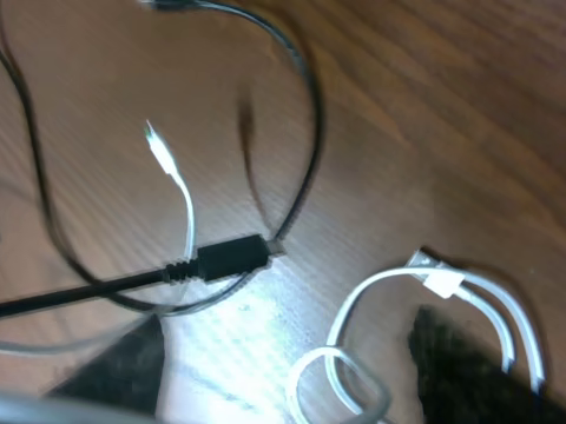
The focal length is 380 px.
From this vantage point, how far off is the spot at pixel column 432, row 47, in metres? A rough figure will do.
0.20

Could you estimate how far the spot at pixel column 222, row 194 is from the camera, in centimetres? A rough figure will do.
24

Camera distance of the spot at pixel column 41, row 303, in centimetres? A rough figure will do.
29

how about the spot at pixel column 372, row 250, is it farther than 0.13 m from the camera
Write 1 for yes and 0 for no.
1

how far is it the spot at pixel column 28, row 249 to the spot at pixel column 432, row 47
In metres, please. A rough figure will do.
0.32

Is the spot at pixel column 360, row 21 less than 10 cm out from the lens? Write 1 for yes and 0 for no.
0

